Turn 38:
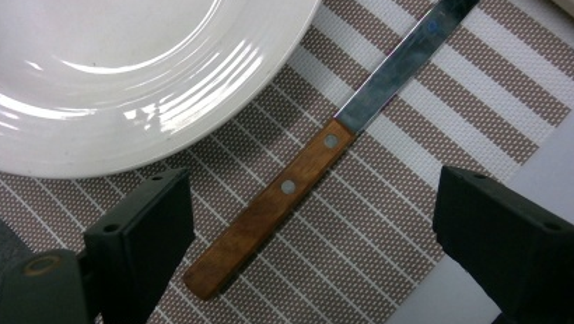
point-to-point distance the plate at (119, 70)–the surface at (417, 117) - 14 cm.
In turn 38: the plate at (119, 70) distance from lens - 14 cm.
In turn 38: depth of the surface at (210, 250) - 13 cm.
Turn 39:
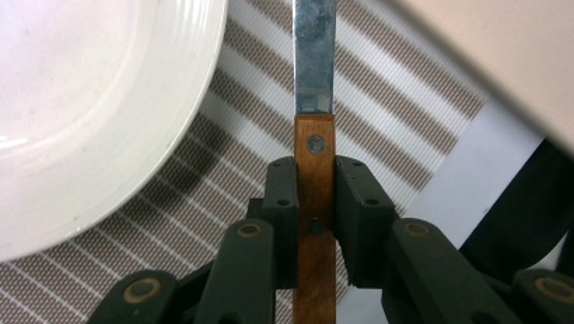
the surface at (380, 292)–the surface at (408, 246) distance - 11 cm.
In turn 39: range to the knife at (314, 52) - 9 cm.
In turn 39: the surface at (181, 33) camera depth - 12 cm.
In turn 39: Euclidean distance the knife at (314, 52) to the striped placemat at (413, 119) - 9 cm.
